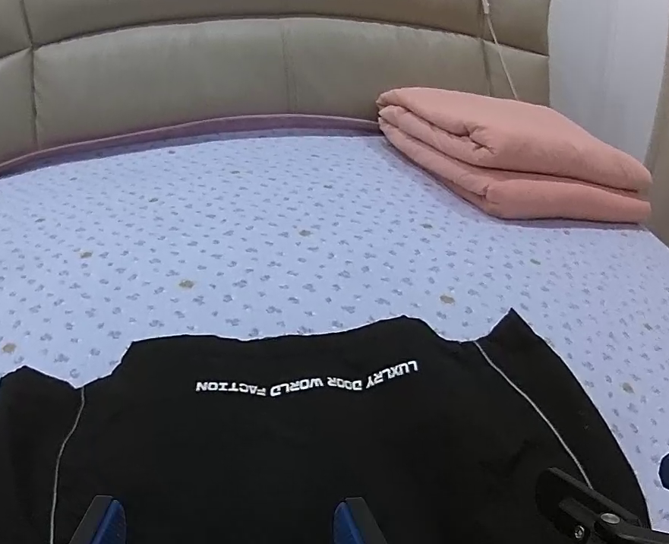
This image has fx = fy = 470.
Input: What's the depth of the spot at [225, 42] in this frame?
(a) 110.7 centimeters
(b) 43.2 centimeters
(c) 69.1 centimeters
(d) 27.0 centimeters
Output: (a) 110.7 centimeters
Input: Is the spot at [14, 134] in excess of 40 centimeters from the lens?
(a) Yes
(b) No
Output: (a) Yes
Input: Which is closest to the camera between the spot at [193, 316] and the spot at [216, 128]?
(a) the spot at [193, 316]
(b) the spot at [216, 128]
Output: (a) the spot at [193, 316]
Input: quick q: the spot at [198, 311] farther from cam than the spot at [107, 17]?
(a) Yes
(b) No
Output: (b) No
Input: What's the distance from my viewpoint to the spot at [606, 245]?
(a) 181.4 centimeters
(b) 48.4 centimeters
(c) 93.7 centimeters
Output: (c) 93.7 centimeters
